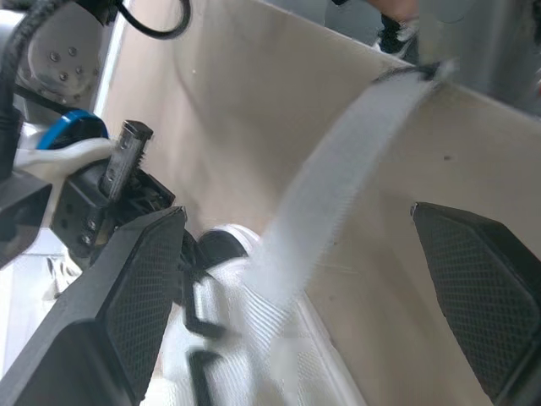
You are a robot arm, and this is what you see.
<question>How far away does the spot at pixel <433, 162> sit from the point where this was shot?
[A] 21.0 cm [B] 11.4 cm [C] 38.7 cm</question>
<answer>B</answer>
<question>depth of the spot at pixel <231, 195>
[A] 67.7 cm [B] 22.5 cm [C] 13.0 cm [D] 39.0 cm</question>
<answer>B</answer>
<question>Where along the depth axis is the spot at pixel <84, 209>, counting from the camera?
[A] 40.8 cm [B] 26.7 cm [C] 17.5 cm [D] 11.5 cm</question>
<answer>C</answer>
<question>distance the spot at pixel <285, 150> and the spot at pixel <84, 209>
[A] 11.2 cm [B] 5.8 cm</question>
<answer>A</answer>
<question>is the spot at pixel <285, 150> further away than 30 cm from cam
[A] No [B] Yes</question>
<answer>A</answer>
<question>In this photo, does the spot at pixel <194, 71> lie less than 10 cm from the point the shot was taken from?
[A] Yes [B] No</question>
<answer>B</answer>
